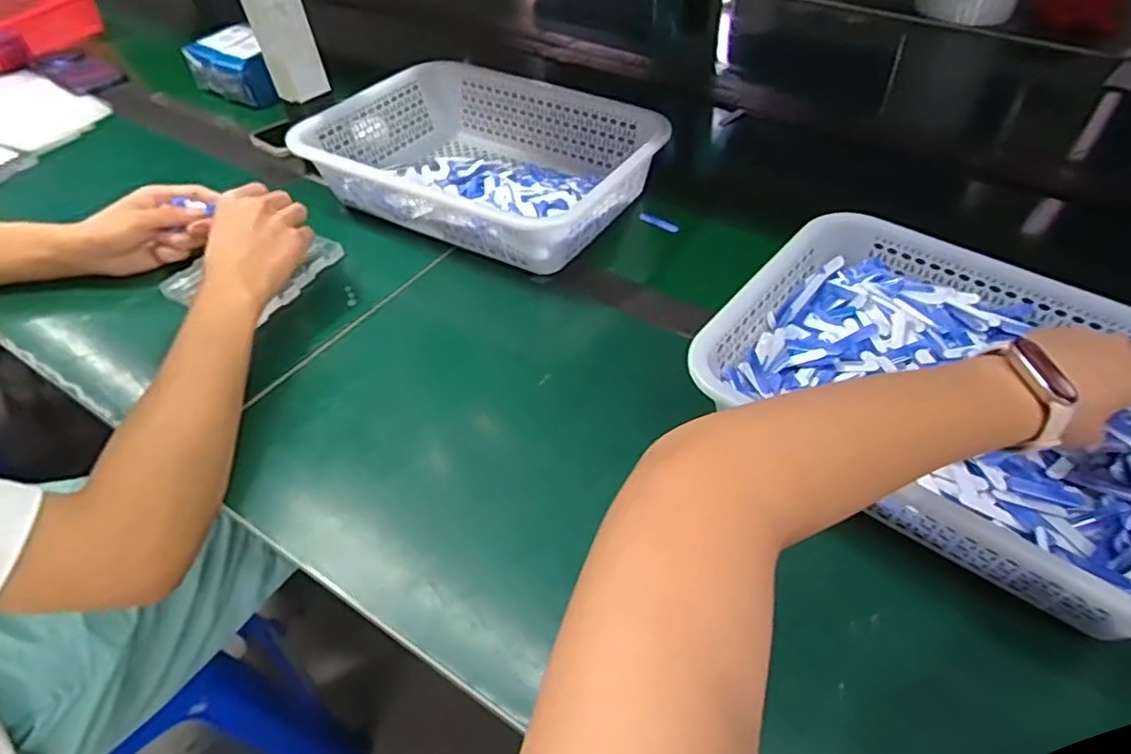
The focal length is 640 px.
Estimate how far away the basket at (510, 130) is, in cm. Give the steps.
Edges: (321, 111), (625, 210)
Physical size ~ 36.4 cm
Size in pixels = sqrt((625 - 321)**2 + (210 - 111)**2) = 320 px
Distance = focal length * physical size / size in pixels = 640 * 36.4 / 320 = 72.8 cm
